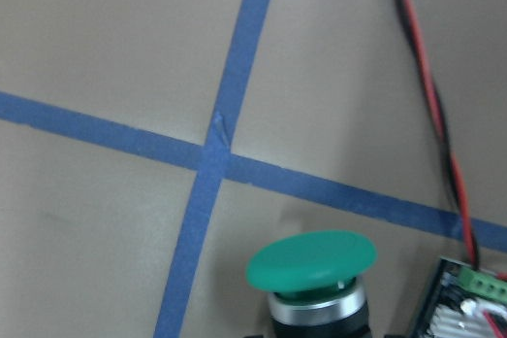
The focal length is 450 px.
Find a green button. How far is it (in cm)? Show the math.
Pixel: (316, 259)
Opposite edges: (247, 273), (374, 248)
Span in the image = sqrt((374 - 247)^2 + (273 - 248)^2) = 129 px
Real span ≈ 4.0 cm
Distance = focal length * real span / span in the image = 450 * 4.0 / 129 = 14.0 cm
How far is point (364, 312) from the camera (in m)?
0.137
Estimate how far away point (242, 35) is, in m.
0.168
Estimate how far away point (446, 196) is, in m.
0.177
